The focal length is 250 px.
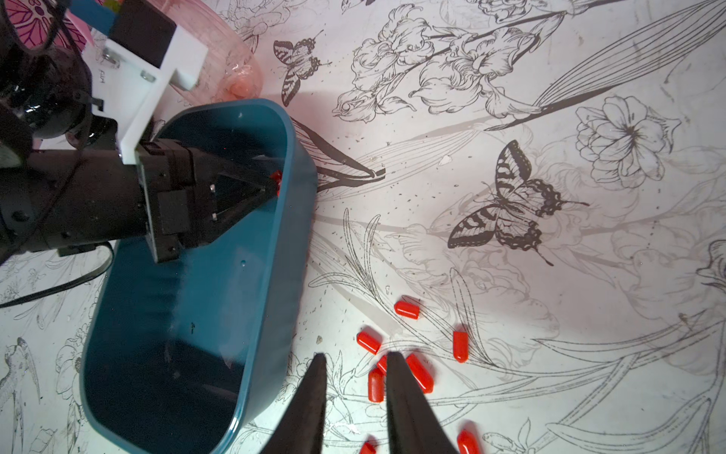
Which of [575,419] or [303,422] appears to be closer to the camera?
[303,422]

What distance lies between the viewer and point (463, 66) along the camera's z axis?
227 mm

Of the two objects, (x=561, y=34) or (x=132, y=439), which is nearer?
(x=132, y=439)

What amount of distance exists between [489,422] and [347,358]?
0.330ft

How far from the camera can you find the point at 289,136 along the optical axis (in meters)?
0.178

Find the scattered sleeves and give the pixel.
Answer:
(421,372)

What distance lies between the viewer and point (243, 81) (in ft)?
1.033

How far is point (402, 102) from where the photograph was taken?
0.781 feet

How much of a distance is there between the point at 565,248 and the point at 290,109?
273mm

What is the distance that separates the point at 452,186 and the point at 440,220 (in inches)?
1.08

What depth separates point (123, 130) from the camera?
0.151 m

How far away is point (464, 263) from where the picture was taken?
0.617 feet

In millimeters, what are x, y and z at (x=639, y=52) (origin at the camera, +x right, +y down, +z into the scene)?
(205, -114, 184)

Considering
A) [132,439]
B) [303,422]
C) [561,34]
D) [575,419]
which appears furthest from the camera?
[561,34]

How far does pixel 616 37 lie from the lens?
0.627 feet

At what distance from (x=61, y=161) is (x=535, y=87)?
31.2 cm

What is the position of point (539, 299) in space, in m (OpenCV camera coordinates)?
(0.121, 0.048, 0.168)

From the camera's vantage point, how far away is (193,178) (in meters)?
0.170
